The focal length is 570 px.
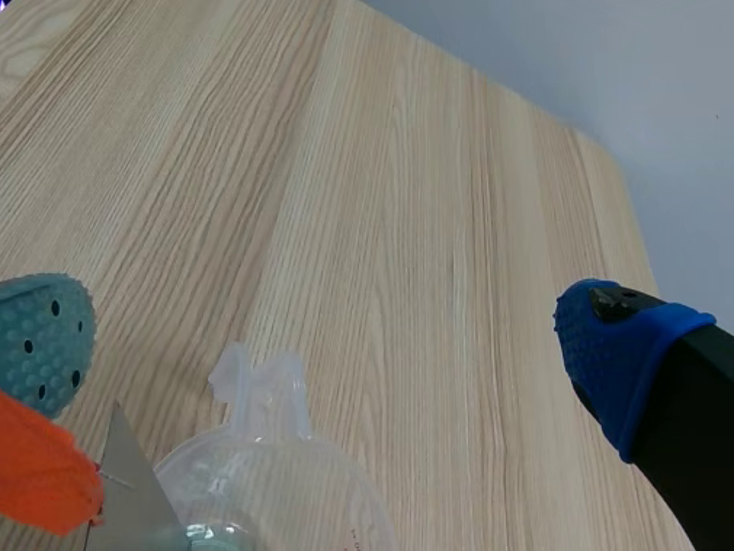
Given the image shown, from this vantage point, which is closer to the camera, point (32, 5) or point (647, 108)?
point (32, 5)

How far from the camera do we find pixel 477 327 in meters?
0.42

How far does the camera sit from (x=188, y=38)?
44.3 centimetres

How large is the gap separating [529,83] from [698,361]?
0.73 metres

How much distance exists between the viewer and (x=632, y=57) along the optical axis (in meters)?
0.66

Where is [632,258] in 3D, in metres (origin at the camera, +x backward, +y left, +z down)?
(-0.601, -0.284, -0.019)

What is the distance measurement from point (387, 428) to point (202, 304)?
12.7 centimetres

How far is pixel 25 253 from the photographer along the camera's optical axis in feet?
0.94

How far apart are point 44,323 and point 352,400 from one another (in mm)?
249

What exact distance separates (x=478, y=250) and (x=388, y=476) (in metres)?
0.22

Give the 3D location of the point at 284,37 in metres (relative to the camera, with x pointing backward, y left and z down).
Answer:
(-0.506, 0.073, -0.210)

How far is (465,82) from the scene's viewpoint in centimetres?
63.2

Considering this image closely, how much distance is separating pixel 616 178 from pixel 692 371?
0.68m

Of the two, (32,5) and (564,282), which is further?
(564,282)

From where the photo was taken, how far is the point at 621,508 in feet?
1.28

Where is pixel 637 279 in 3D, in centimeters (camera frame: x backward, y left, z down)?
(-57.8, -27.8, 0.4)

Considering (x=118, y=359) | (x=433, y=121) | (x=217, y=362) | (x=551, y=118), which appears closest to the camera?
(x=118, y=359)

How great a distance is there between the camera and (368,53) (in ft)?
1.84

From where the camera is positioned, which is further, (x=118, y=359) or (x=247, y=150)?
(x=247, y=150)

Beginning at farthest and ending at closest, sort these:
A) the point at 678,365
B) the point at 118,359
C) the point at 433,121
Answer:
the point at 433,121
the point at 118,359
the point at 678,365

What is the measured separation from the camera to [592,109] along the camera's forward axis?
2.327 feet

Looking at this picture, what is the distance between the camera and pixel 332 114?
1.565 ft

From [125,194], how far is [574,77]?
57.6 cm
